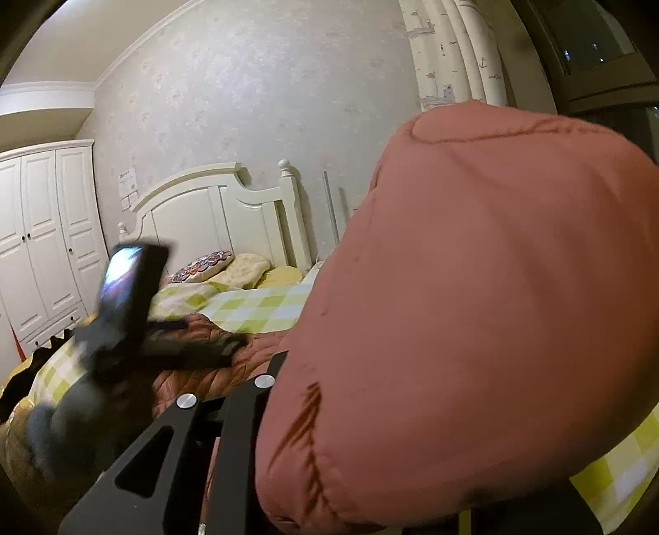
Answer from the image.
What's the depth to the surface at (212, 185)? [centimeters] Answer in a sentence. The z-distance from the camera to the surface at (212, 185) is 126.6 cm.
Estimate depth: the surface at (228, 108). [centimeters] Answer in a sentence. The distance between the lens and the surface at (228, 108) is 114.9 cm.
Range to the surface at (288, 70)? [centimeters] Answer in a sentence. The distance from the camera to the surface at (288, 70) is 102.5 cm.
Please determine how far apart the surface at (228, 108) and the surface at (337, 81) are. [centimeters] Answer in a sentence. In the real scene, the surface at (228, 108) and the surface at (337, 81) are separated by 63.5 cm, point to point.
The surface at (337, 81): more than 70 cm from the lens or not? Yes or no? Yes
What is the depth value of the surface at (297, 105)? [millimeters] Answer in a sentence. The camera is separated from the surface at (297, 105) by 1093 mm.
